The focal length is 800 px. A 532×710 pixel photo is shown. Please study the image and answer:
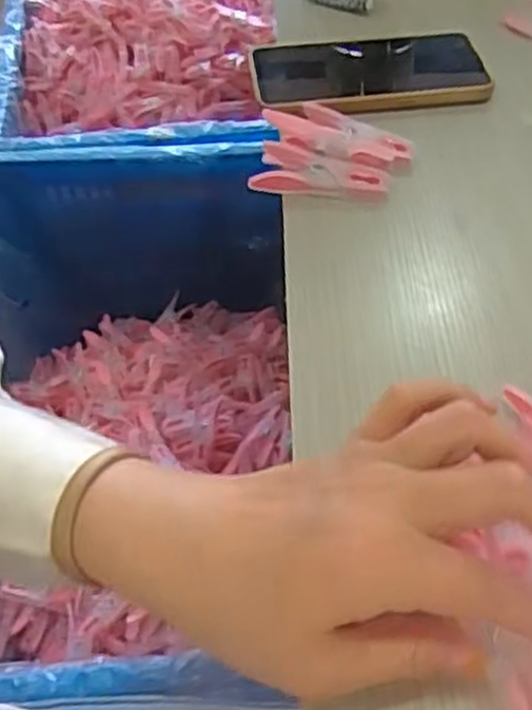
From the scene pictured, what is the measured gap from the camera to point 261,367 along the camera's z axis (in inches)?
38.84

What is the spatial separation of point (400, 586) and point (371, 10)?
1.524 ft

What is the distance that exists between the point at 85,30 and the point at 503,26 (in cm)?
78.9

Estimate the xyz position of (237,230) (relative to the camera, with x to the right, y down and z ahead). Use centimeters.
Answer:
(-3.5, -17.0, 108.2)

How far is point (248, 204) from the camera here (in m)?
1.052

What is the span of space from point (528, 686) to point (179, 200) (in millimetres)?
867

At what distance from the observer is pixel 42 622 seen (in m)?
0.876

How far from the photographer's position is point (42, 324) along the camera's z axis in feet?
3.565

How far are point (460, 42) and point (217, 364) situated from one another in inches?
21.07

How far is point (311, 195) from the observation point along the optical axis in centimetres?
45.2

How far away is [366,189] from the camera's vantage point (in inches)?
17.46

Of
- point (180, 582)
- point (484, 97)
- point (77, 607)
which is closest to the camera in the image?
point (180, 582)

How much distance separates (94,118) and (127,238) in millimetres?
177

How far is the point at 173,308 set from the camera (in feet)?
3.815

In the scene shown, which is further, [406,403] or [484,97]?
[484,97]

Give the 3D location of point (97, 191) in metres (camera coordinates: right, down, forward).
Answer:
(-0.211, -0.211, 1.043)

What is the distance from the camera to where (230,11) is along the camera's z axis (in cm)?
120.3

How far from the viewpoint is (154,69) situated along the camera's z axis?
1131 mm

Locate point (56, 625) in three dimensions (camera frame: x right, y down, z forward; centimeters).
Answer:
(-21.1, 27.5, 88.1)

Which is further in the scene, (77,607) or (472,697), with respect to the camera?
(77,607)

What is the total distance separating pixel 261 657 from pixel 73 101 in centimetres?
101.6

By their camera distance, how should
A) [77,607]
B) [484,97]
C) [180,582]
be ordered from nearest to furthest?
1. [180,582]
2. [484,97]
3. [77,607]

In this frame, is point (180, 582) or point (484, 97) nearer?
point (180, 582)
